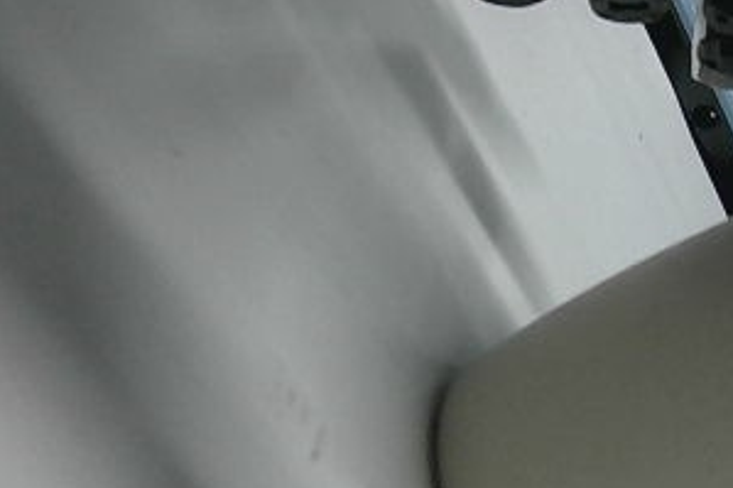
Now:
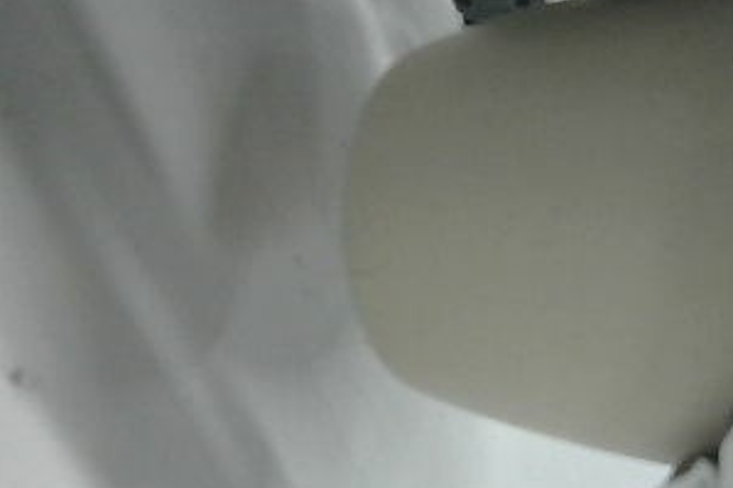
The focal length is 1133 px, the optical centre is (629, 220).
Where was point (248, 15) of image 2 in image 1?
[439, 316]
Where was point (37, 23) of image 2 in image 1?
[357, 415]
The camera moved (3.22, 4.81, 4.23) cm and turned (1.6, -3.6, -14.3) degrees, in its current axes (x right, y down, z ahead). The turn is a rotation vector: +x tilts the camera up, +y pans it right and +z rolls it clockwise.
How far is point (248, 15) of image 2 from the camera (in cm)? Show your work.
Same point in image 1: (439, 316)
Lens distortion: small
With the camera's turn undone = (439, 316) rotated by (-1.6, 3.6, 14.3) degrees = (489, 306)
Parallax in y = 306 − 15 = 291 px
Pixels from centre = 306 − 220 = 86 px
Depth = (focal length × move down − pixels from centre × move ahead) / parallax = (1133 × 4.81 − 86 × 4.23) / 291 = (5449.73 − 363.78) / 291 = 5085.95 / 291 = 17.5 cm
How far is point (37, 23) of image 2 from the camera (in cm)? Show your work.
Same point in image 1: (357, 415)
Lens distortion: small
With the camera's turn undone = (357, 415) rotated by (-1.6, 3.6, 14.3) degrees = (387, 381)
Parallax in y = 381 − 23 = 358 px
Pixels from centre = 381 − 220 = 161 px
Depth = (focal length × move down − pixels from centre × move ahead) / parallax = (1133 × 4.81 − 161 × 4.23) / 358 = (5449.73 − 681.03) / 358 = 4768.7 / 358 = 13.3 cm
